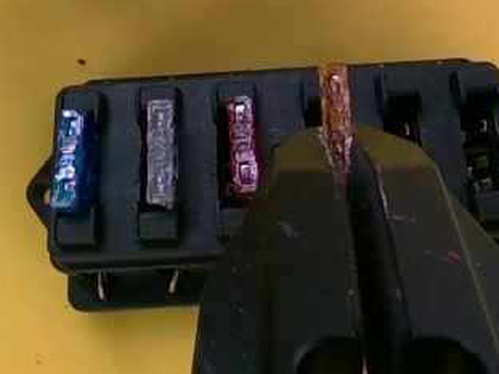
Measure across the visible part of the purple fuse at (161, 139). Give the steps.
True span: about 2.2 cm
Opposite edges: (161, 100), (161, 206)
Apparent span = 206 - 100 = 106 px
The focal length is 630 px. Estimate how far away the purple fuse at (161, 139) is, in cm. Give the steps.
Distance = focal length * true span / apparent span = 630 * 2.2 / 106 = 13.1 cm
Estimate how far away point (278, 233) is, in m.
0.07
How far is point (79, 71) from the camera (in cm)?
15.6
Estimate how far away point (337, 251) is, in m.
0.07
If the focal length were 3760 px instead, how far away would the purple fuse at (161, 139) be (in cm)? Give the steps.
Distance = focal length * true span / apparent span = 3760 * 2.2 / 106 = 78.0 cm
